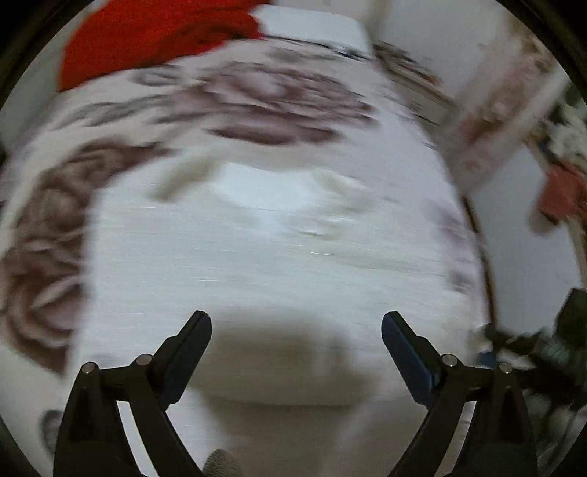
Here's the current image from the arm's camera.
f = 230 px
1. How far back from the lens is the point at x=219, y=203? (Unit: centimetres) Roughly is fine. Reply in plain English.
The point at x=219, y=203 sits about 26 cm away.
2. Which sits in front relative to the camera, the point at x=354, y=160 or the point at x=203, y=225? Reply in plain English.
the point at x=203, y=225
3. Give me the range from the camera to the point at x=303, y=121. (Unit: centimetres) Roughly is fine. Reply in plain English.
37 cm or so.
